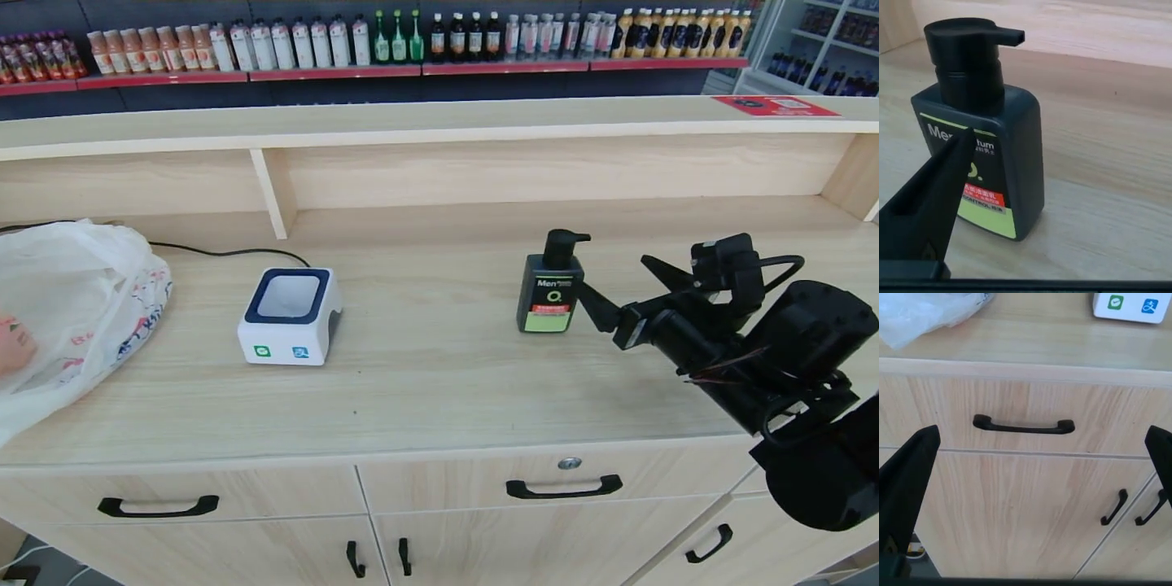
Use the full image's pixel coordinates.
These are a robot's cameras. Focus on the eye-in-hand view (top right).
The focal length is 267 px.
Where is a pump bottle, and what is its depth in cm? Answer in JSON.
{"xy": [985, 155], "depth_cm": 14.7}
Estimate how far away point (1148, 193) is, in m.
0.219
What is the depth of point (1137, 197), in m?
0.216
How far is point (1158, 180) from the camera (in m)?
0.231
